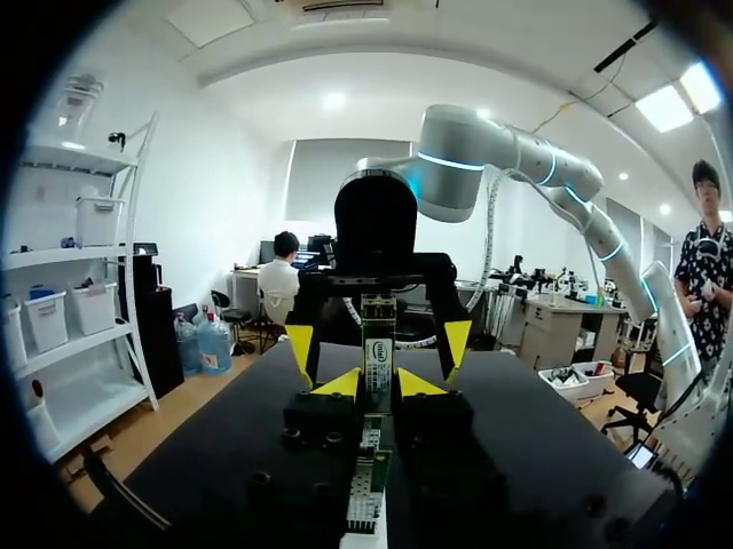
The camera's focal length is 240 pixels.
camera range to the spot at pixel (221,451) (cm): 20
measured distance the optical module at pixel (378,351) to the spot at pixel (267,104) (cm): 297
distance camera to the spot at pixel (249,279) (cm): 264
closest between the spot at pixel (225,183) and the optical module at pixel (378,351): optical module at pixel (378,351)
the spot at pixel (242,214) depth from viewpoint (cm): 257
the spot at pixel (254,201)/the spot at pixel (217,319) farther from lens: spot at pixel (254,201)
